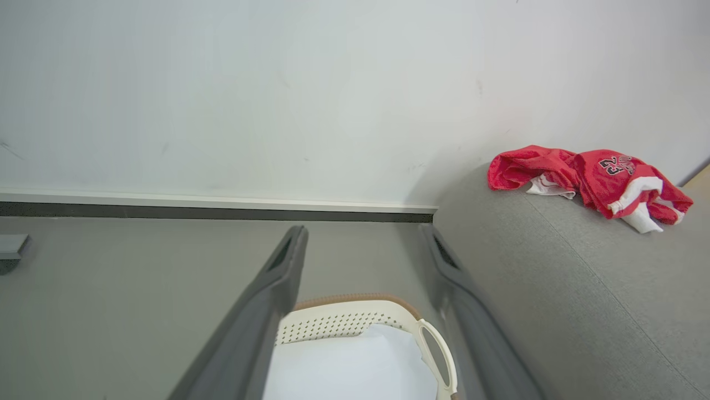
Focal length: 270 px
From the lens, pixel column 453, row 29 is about 50 cm away.
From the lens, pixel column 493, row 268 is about 53 cm away.
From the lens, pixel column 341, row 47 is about 48 cm away.
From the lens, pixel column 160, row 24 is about 39 cm away.
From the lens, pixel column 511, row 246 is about 51 cm away.
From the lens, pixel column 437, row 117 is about 64 cm away.
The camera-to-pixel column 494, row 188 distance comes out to 54 cm.
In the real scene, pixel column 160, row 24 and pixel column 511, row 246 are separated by 70 cm, point to point.
